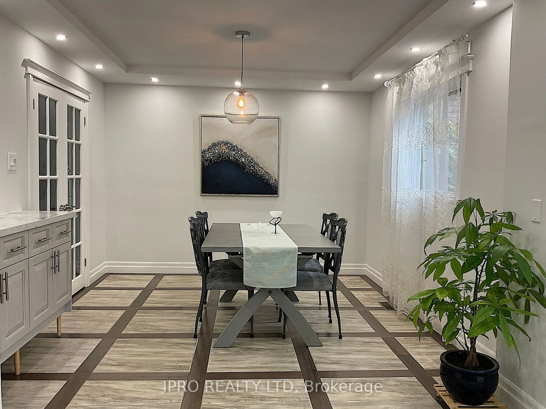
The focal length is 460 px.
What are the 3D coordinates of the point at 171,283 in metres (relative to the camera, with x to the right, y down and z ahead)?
(-1.20, 0.94, 5.39)

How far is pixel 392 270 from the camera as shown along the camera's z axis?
15.4ft

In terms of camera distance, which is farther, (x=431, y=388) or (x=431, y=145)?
(x=431, y=145)

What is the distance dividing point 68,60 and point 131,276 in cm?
262

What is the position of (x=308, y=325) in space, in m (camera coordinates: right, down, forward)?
(0.27, 0.93, 3.52)

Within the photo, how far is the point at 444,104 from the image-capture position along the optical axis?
3.63 m

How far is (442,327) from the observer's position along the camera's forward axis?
340 cm

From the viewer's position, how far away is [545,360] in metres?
2.25

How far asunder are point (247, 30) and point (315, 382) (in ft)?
9.26

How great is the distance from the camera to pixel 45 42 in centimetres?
399

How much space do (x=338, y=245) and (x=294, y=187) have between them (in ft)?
7.77

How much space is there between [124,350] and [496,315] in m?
2.49

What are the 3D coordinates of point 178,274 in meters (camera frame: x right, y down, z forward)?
(-1.22, 0.91, 5.90)

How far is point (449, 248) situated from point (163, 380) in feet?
6.28

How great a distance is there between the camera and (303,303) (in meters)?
4.59

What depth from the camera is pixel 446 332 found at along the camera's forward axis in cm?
229

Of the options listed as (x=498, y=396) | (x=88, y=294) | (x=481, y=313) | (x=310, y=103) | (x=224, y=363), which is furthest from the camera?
(x=310, y=103)

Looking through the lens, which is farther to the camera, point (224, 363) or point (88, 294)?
point (88, 294)

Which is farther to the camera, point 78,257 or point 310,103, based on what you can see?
point 310,103

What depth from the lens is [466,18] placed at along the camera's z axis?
10.4 feet

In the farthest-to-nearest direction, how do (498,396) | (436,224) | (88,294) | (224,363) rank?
1. (88,294)
2. (436,224)
3. (224,363)
4. (498,396)

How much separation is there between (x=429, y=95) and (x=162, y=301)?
10.6ft

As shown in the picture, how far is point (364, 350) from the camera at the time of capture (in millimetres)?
3422
